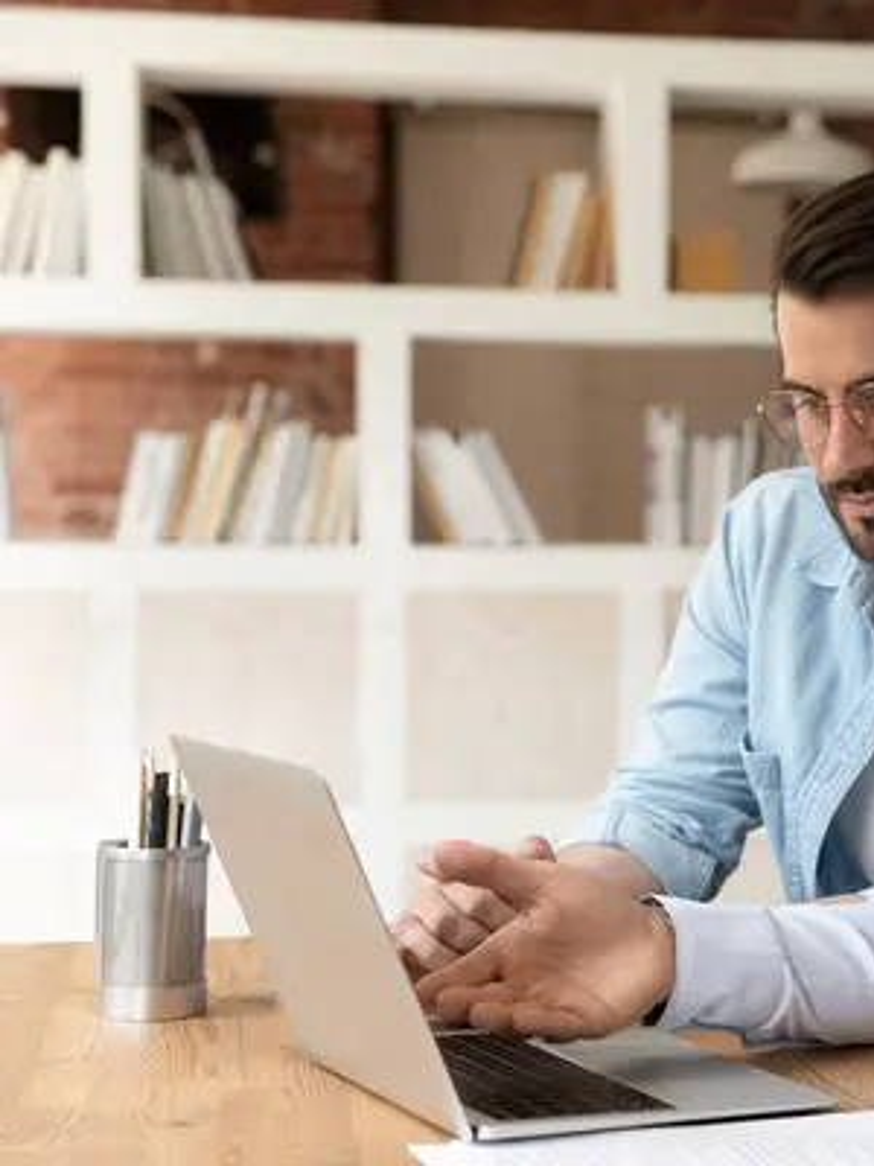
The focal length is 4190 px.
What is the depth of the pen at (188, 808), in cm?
267.9
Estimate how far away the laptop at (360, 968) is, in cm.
239.3
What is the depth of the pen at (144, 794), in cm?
267.7
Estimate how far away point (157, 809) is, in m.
2.670
